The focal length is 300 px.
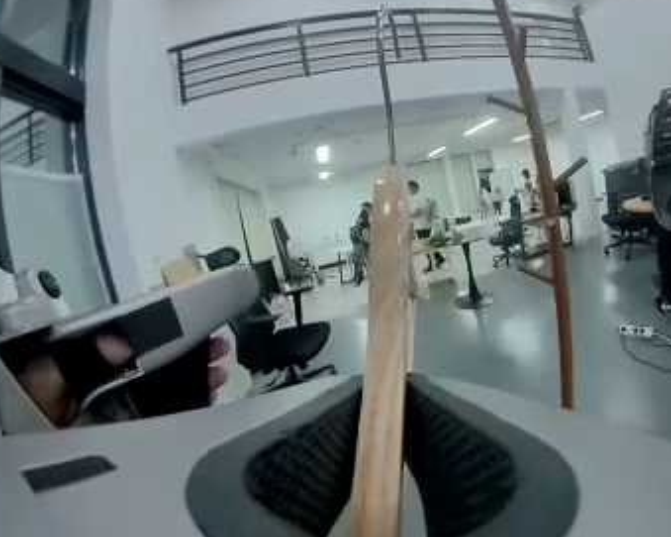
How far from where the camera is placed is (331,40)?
3422 mm

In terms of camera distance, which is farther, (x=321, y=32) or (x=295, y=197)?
(x=295, y=197)

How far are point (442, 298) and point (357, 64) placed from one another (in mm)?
3420

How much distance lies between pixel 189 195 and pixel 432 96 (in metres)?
3.534

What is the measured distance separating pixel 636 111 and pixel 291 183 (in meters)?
6.890

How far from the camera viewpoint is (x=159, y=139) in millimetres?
3074

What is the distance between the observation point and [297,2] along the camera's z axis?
3.286 m

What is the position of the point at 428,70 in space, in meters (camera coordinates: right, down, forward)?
(1.212, -2.711, 3.403)

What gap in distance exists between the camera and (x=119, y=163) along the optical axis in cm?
231.5

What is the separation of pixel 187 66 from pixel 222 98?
2.620 ft

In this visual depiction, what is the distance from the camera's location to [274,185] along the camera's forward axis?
265.24 inches

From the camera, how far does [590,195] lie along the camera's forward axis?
359.9cm

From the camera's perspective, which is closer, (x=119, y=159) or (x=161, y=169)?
(x=119, y=159)

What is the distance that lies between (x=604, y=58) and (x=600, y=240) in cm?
322.6

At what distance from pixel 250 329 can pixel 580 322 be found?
2.654m

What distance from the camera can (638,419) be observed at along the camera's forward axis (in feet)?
3.320

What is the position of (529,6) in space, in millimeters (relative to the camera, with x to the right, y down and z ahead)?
(3307, -4615, 3365)

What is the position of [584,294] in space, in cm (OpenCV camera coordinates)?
(253.3, 34.6, 245.0)

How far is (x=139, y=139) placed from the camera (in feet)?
8.715

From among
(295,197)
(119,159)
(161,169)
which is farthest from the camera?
(295,197)

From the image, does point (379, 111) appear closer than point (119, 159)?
No

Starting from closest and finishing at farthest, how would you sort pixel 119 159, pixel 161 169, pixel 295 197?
pixel 119 159 → pixel 161 169 → pixel 295 197

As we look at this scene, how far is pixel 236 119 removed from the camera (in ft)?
11.310
